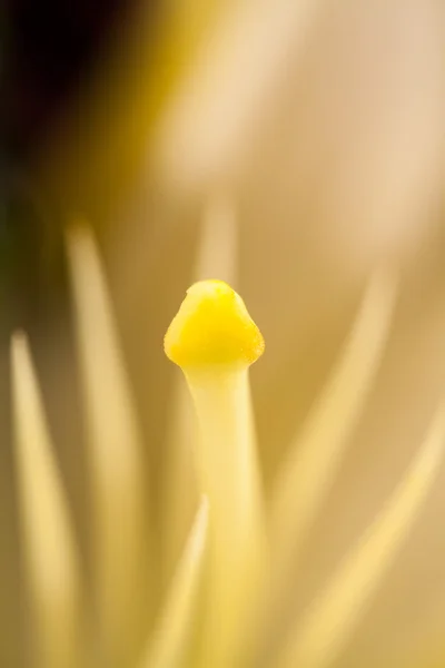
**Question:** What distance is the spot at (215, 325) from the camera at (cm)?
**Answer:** About 4.9 cm from the camera.

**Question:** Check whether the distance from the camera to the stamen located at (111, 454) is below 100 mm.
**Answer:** Yes

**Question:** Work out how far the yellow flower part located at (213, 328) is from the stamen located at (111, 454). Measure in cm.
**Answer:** About 0.8 cm, straight-line.

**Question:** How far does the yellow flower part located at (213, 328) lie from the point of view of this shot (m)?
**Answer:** The yellow flower part located at (213, 328) sits about 0.049 m away.

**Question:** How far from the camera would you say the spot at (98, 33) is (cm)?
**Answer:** Roughly 5.5 cm.

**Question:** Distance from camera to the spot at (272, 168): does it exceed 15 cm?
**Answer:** No

